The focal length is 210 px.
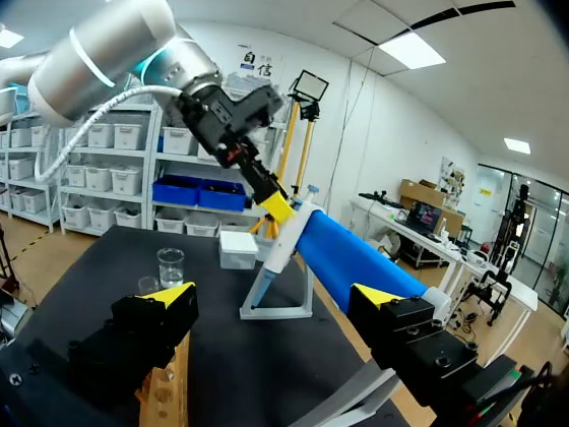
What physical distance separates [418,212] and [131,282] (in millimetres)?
2235

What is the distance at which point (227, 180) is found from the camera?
7.688ft

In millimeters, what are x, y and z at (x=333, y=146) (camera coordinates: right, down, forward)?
(618, -825, 2537)

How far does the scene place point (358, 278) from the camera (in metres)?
0.20

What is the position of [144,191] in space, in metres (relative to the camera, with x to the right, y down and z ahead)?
(-1.243, -0.193, 1.617)

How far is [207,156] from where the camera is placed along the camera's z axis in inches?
65.51

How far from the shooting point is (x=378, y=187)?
291.5 cm

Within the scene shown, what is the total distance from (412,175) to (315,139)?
72.73 inches

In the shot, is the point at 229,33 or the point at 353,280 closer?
the point at 353,280

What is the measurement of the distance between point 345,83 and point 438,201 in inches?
95.95

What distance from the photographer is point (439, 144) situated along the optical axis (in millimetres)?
3066

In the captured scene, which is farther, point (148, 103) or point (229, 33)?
point (229, 33)

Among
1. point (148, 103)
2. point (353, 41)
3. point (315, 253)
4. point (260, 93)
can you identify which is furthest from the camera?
point (353, 41)

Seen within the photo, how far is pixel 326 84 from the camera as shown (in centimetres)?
158.1

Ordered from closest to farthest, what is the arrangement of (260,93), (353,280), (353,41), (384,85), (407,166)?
1. (353,280)
2. (260,93)
3. (353,41)
4. (384,85)
5. (407,166)

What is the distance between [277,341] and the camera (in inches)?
14.59

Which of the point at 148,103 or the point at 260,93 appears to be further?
the point at 148,103

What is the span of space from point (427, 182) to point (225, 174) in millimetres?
3186

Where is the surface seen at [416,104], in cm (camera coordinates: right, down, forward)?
(217.7, -176.5, 269.2)

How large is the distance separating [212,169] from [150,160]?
79.3 cm

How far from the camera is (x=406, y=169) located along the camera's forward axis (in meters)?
2.98

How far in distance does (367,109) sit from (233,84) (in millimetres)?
1757

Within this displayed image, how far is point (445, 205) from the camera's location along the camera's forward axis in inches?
137.48
